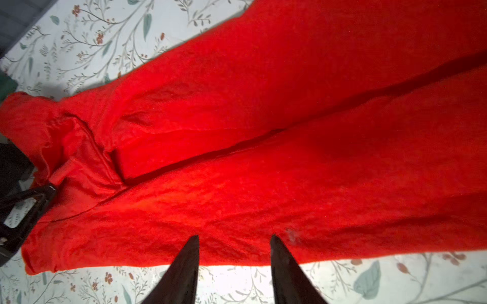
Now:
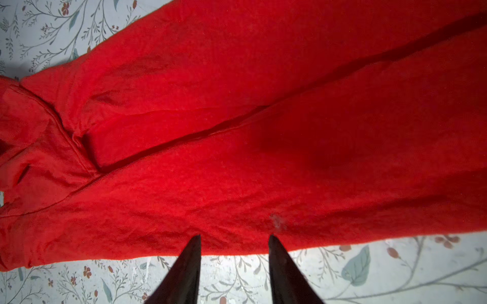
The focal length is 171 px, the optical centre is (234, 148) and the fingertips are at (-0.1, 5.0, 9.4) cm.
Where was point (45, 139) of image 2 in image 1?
[79, 153]
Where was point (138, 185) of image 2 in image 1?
[161, 197]
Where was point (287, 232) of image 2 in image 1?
[301, 245]
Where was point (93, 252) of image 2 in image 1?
[116, 259]
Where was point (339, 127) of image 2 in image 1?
[349, 150]
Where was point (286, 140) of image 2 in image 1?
[300, 160]
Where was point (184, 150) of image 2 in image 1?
[205, 166]
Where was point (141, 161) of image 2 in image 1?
[165, 175]
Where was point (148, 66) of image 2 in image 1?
[175, 92]
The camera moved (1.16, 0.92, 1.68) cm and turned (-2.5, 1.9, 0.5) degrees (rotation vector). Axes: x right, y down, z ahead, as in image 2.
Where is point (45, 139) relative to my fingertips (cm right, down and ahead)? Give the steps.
Same point in image 1: (79, 153)
Lens distortion: small
With the camera's turn undone = (79, 153) rotated by (2.5, -1.9, -0.5) degrees = (68, 147)
Shift in x = 68 - 45 = 23 px
Pixels from centre = 68 - 234 = -166 px
Depth = (focal length × move right - pixels from centre × move ahead) / shift = (171 × 1.16 - (-166) × 1.68) / 23 = (198.36 - (-278.88)) / 23 = 477.24 / 23 = 20.7 cm
Right of the camera ≈ -23.0 cm
Down from the camera ≈ -1.0 cm
Offset = (right, down, depth) - fingertips = (-23.0, -1.0, 20.7) - (-0.1, 5.0, 9.4) = (-22.9, -6.0, 11.3) cm
Between the fingers? no
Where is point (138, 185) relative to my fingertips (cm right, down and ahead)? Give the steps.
Same point in image 1: (161, 197)
Lens distortion: small
With the camera's turn undone = (161, 197) rotated by (2.5, -1.9, -0.5) degrees = (155, 190)
Shift in x = 155 - 138 = 17 px
Pixels from centre = 155 - 234 = -79 px
Depth = (focal length × move right - pixels from centre × move ahead) / shift = (171 × 1.16 - (-79) × 1.68) / 17 = (198.36 - (-132.72)) / 17 = 331.08 / 17 = 19.5 cm
Right of the camera ≈ -11.0 cm
Down from the camera ≈ 4.0 cm
Offset = (right, down, depth) - fingertips = (-11.0, 4.0, 19.5) - (-0.1, 5.0, 9.4) = (-10.9, -1.0, 10.1) cm
Between the fingers? no
